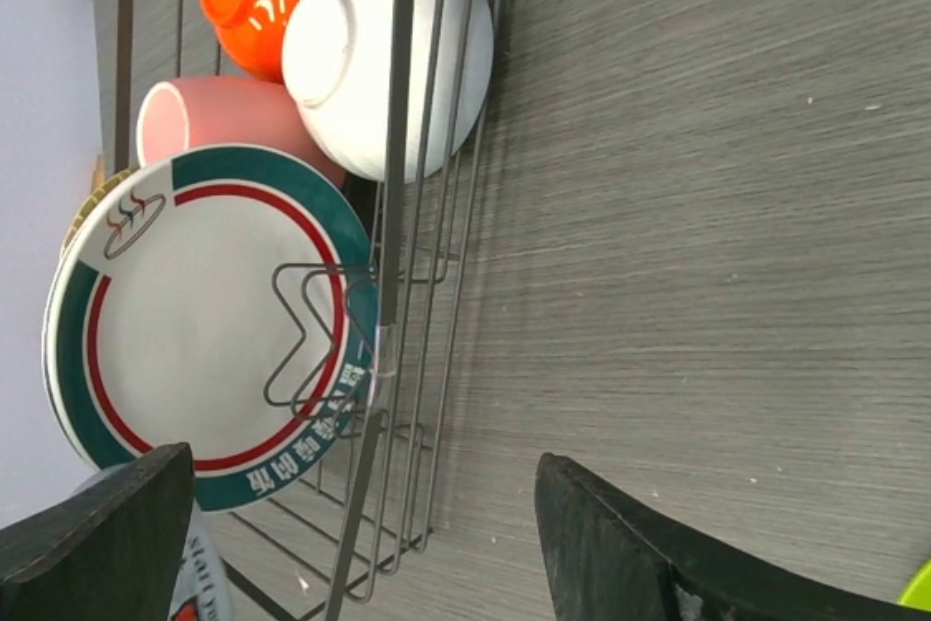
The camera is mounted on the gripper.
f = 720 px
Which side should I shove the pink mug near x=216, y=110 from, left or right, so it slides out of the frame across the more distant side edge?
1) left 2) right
1
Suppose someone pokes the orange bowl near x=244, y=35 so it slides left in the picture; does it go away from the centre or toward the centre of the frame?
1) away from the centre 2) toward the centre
1
